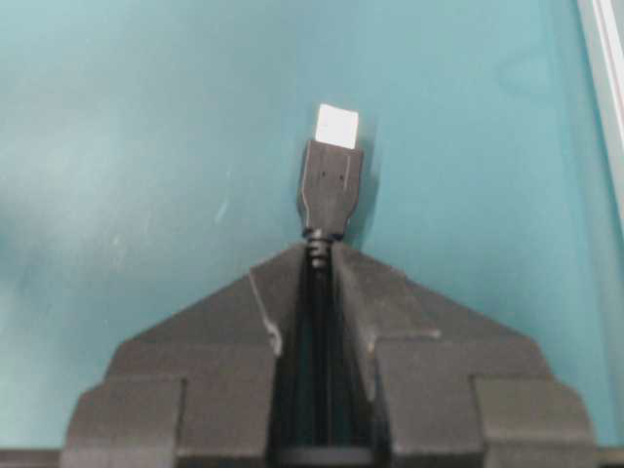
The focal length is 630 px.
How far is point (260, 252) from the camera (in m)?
0.157
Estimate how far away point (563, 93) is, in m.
0.166
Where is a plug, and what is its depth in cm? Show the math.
Location: (332, 158)
Edges: (303, 169), (360, 177)
Size in pixels = sqrt((360 - 303)^2 + (177 - 169)^2) = 58 px
Actual size ≈ 1.5 cm
Distance from the camera = focal length * actual size / size in pixels = 630 * 1.5 / 58 = 16.3 cm
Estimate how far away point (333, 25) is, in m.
0.172
